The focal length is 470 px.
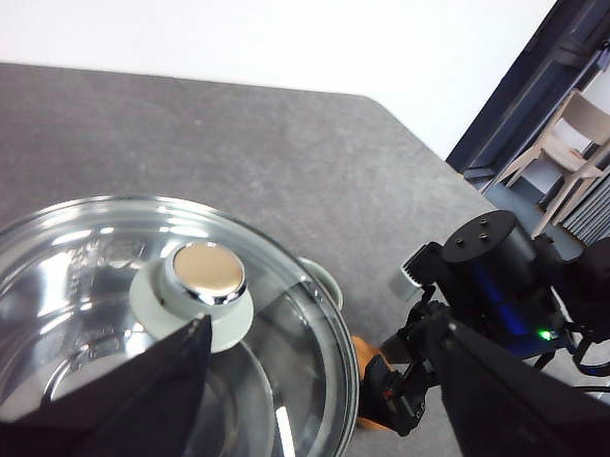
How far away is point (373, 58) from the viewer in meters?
1.07

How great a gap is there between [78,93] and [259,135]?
0.865ft

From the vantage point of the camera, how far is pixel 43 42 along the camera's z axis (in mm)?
638

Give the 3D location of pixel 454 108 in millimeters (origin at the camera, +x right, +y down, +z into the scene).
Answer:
(463, -372, 1452)

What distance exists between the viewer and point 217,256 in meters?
0.27

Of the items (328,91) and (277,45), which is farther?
(328,91)

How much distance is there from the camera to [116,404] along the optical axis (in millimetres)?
84

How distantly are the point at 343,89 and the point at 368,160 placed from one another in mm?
278

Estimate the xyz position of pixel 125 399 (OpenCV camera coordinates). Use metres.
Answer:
(-0.032, 0.031, 0.086)

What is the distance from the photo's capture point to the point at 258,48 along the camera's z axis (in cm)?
85.6

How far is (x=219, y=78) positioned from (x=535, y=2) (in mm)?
973

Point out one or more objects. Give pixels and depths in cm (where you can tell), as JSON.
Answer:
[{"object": "lid", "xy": [106, 327], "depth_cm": 34.7}, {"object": "beige chair", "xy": [575, 151]}]

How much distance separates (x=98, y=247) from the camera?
12.87 inches

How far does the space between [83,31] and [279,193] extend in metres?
0.34

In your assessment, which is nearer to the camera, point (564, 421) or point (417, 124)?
point (564, 421)

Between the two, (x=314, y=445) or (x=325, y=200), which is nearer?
(x=314, y=445)

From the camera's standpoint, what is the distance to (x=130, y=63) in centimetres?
73.3

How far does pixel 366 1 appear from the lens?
0.93m
